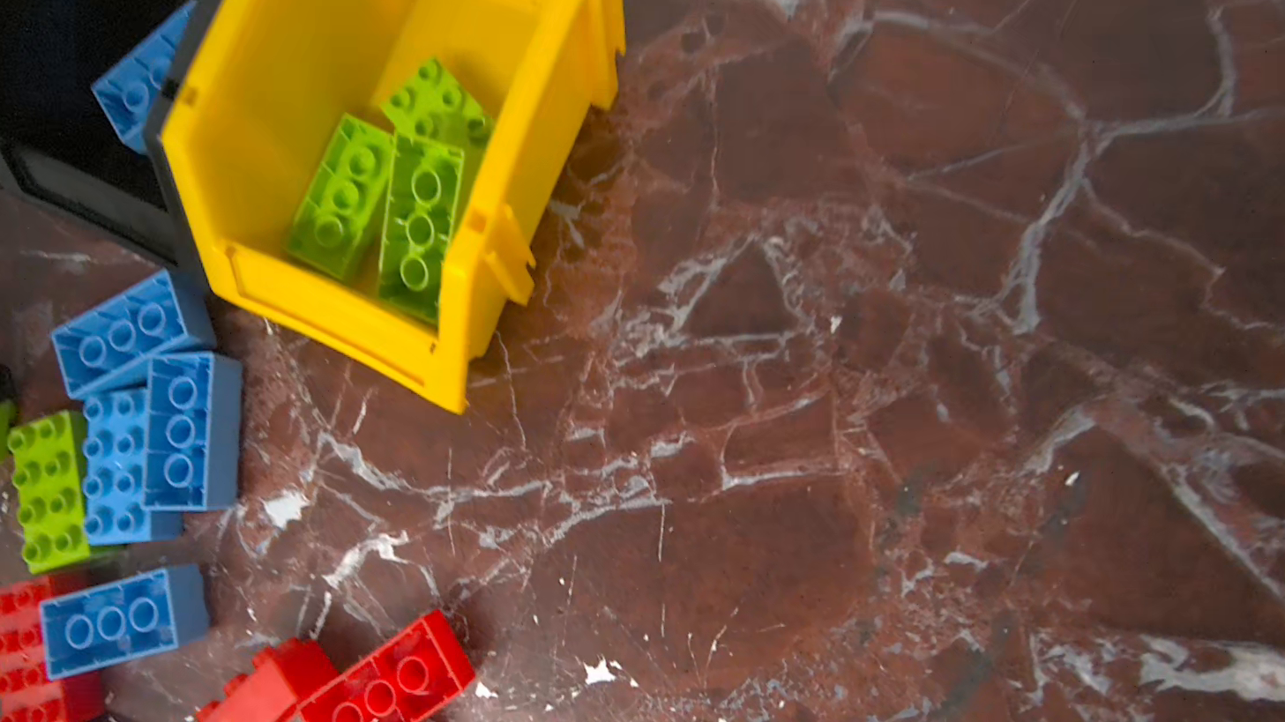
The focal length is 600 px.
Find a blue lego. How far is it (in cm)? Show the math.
Location: (192, 383)
Edge pixels: (147, 429), (238, 433)
Size in pixels = √((238 - 147)² + (433 - 429)²) = 91 px
Real size ≈ 4.0 cm
Depth = focal length · real size / size in pixels = 600 · 4.0 / 91 = 26.4 cm
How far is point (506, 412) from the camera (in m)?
0.264
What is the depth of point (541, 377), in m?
0.263
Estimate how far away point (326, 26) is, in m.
0.245
